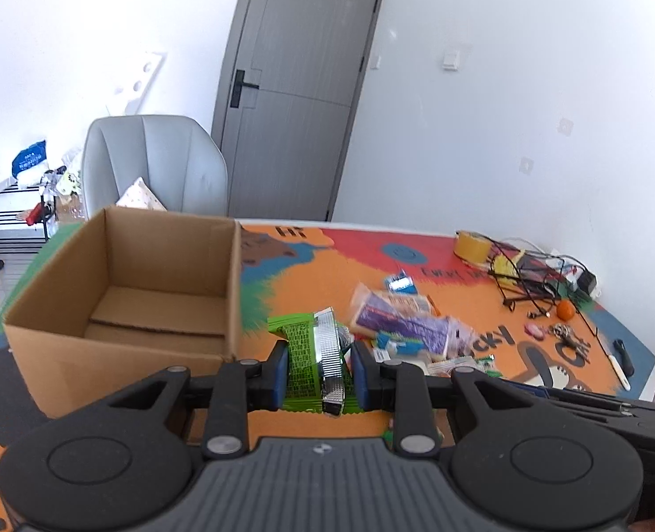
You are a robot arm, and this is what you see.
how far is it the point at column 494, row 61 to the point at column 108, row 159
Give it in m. 1.252
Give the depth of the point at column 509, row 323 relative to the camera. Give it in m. 0.438
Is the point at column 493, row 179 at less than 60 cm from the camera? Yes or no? No.
